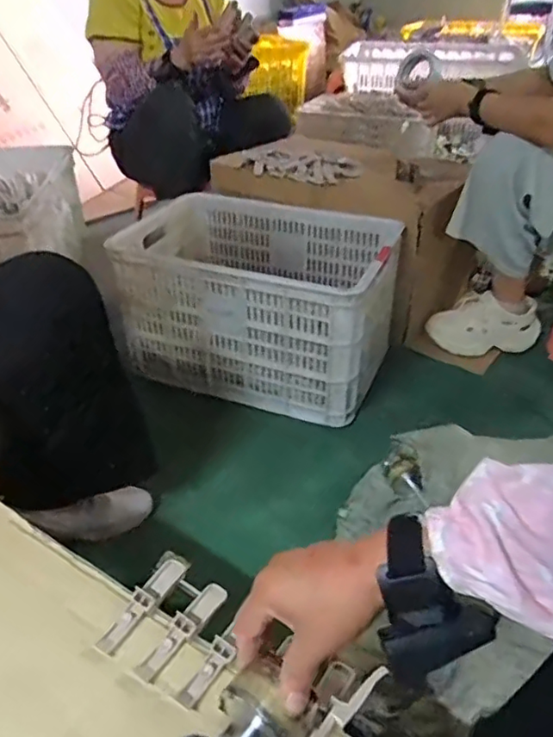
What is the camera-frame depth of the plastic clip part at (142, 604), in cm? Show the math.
Opposite edges: (181, 557), (101, 652)
Physical size across the line of sight ≈ 10.8 cm
Size in pixels = √((181 - 101)² + (652 - 557)²) = 124 px
Focal length ≈ 570 px
Depth = focal length × physical size / size in pixels = 570 × 10.8 / 124 = 49.6 cm
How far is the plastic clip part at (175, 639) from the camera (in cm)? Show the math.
Opposite edges: (221, 587), (138, 677)
Physical size across the line of sight ≈ 10.2 cm
Size in pixels = √((221 - 138)² + (677 - 587)²) = 122 px
Depth = focal length × physical size / size in pixels = 570 × 10.2 / 122 = 47.7 cm
